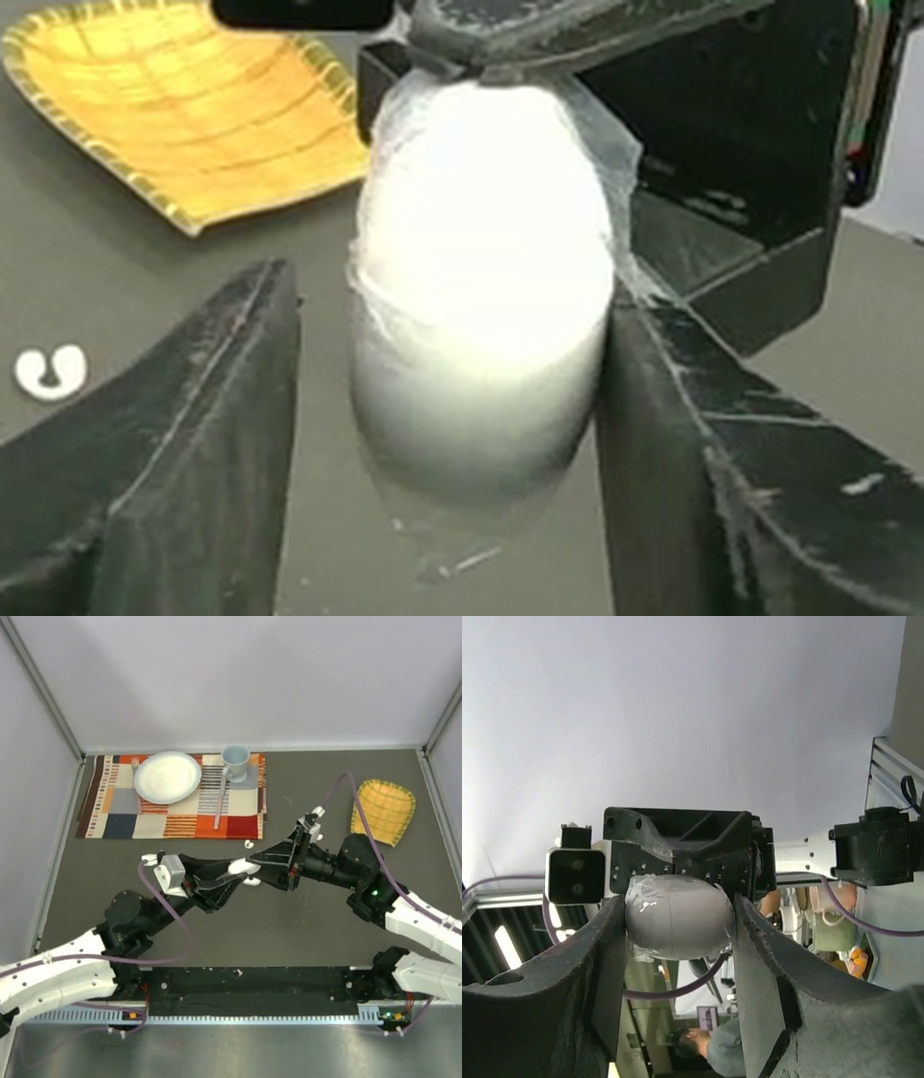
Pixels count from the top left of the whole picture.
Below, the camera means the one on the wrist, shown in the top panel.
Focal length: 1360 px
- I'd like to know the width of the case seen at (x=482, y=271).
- about 1.0 inches
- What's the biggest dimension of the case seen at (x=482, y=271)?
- about 1.8 inches
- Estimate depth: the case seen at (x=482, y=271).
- about 4.9 inches
